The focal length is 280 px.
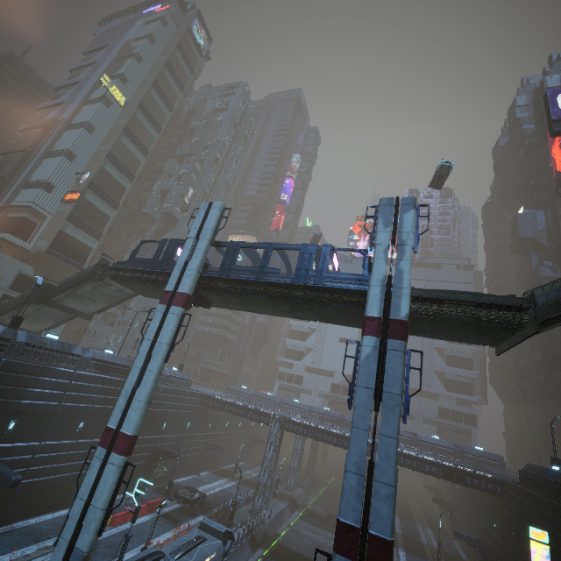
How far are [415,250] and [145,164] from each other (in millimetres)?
54899

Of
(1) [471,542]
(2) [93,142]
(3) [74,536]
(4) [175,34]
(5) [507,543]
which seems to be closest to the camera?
(3) [74,536]

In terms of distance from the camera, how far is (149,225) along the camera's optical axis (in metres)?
60.8

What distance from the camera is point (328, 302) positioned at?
58.1 ft

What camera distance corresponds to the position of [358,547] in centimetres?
1110

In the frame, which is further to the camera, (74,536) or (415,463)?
(415,463)

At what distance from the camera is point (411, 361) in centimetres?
7325

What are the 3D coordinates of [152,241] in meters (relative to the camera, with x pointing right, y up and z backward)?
(-11.40, 3.49, -25.06)

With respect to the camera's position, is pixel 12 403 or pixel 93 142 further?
pixel 93 142

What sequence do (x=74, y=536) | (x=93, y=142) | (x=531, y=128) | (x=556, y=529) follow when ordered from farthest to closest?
(x=531, y=128), (x=93, y=142), (x=556, y=529), (x=74, y=536)

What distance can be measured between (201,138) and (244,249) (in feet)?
181

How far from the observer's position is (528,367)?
55594 millimetres

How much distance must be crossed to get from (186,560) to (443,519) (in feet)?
200

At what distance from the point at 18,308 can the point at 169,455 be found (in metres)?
23.5

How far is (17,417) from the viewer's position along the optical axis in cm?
2236

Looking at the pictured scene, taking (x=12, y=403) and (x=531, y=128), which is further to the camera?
(x=531, y=128)

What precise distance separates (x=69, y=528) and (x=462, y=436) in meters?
74.9

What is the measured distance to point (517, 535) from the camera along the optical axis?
87.6 feet

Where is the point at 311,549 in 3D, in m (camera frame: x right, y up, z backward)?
(3.69, -31.82, -33.22)

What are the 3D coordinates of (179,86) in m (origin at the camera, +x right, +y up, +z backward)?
(-20.39, 39.11, -56.50)

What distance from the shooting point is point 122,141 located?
46.5 m

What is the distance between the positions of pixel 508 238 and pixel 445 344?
3518 cm

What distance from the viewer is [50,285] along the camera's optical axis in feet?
87.5
